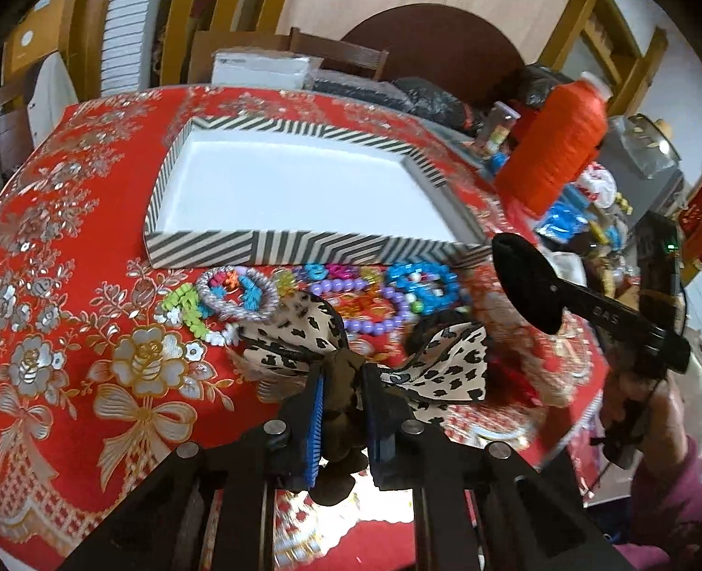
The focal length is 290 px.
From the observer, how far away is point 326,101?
1.822ft

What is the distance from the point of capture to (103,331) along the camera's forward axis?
0.14 m

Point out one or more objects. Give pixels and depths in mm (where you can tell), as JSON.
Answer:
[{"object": "plum sleeve", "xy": [670, 511]}, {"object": "bead bracelets", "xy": [367, 298]}, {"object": "striped tray", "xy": [270, 247], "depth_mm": 195}, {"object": "leopard bow", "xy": [437, 363]}]

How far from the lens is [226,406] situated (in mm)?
142

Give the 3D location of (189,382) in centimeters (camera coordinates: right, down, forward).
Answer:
(-9.5, 5.6, 14.2)

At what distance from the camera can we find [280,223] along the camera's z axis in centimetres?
24.7

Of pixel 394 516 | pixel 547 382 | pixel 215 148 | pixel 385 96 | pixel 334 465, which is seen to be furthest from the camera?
pixel 385 96

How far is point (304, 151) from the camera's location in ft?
1.14

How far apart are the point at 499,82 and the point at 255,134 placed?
1.48 meters

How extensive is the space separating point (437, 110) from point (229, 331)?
1.02 meters

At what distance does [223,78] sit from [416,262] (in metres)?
0.71

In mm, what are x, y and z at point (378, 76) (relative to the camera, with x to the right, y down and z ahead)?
(112, -833, 910)

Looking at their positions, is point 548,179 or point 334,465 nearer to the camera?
point 334,465

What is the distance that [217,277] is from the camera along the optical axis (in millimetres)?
183

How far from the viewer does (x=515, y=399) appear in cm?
21.2

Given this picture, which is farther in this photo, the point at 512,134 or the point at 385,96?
the point at 512,134

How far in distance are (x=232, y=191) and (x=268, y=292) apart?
133 millimetres

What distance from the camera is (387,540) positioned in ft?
0.38
